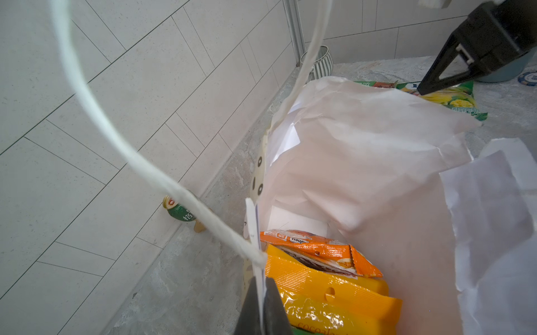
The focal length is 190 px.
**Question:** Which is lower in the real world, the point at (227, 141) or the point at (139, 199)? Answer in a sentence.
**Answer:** The one that's lower is the point at (227, 141).

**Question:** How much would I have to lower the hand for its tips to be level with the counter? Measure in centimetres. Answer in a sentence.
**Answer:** To bring its tips level with the counter, the hand must descend 26.5 centimeters.

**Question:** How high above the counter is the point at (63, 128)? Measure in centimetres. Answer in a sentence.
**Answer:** The point at (63, 128) is 30.0 centimeters above the counter.

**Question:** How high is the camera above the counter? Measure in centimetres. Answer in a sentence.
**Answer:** The lens's height over the counter is 36.2 centimeters.

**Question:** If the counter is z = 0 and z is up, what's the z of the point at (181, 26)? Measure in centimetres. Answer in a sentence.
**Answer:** Relative to the counter, the height of the point at (181, 26) is 30.3 centimeters.

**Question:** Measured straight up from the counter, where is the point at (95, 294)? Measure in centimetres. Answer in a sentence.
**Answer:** Measured up from the counter, the point at (95, 294) is at 5.8 centimeters.

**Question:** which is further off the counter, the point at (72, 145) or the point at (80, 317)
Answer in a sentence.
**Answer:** The one that's higher is the point at (72, 145).

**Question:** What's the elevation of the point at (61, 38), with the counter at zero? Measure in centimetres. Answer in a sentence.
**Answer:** Relative to the counter, the height of the point at (61, 38) is 38.2 centimeters.

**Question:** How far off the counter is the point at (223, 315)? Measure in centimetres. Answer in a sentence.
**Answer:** The point at (223, 315) is 0.0 centimeters above the counter.

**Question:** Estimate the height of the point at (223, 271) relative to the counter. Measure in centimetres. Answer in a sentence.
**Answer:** Measured up from the counter, the point at (223, 271) is at 0.0 centimeters.

